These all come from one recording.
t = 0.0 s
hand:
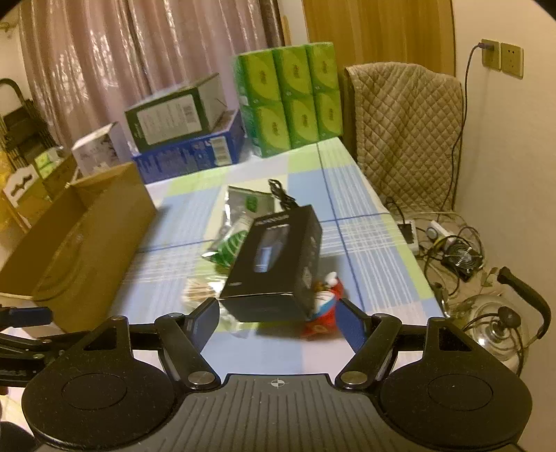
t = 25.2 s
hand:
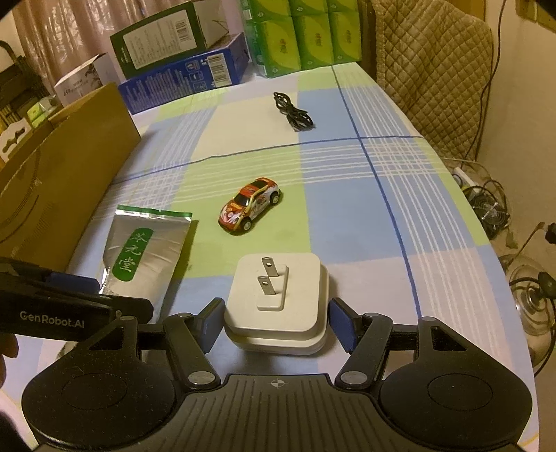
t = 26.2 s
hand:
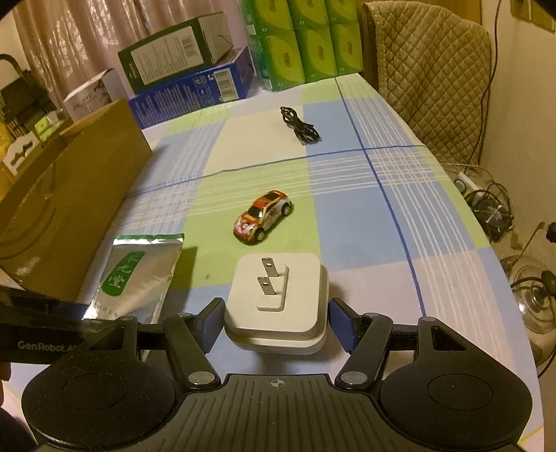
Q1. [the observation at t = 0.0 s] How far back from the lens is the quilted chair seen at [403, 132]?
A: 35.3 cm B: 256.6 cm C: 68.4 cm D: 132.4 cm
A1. C: 68.4 cm

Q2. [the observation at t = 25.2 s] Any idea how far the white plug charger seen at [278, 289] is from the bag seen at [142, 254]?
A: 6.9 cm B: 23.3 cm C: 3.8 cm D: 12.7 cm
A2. D: 12.7 cm

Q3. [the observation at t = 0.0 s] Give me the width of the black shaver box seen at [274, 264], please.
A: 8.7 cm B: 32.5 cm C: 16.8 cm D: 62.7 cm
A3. A: 8.7 cm

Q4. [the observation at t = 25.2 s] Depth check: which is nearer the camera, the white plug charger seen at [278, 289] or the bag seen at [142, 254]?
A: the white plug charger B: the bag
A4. A: the white plug charger

